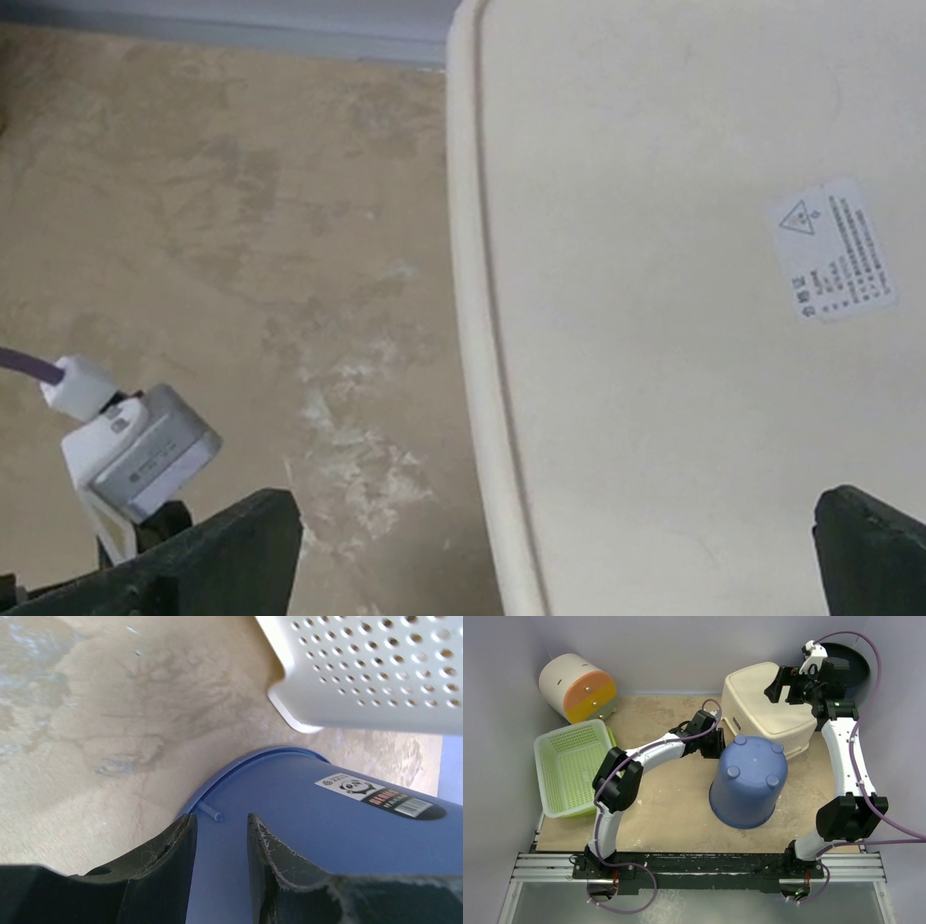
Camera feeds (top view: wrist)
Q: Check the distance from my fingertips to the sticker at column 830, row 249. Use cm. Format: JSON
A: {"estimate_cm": 17.4}
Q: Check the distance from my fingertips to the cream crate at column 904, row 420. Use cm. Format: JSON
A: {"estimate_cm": 15.5}
